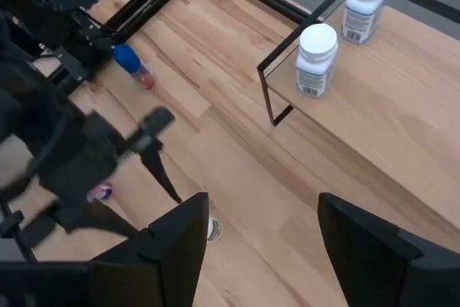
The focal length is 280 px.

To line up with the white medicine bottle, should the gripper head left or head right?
right

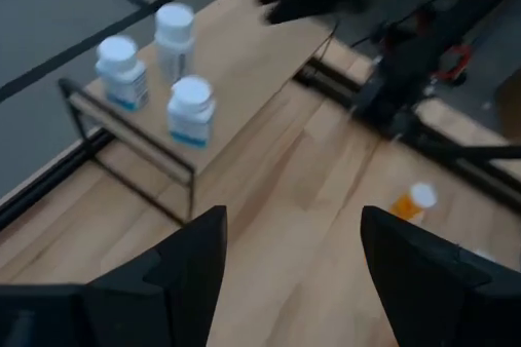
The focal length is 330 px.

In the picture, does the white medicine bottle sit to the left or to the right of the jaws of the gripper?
left

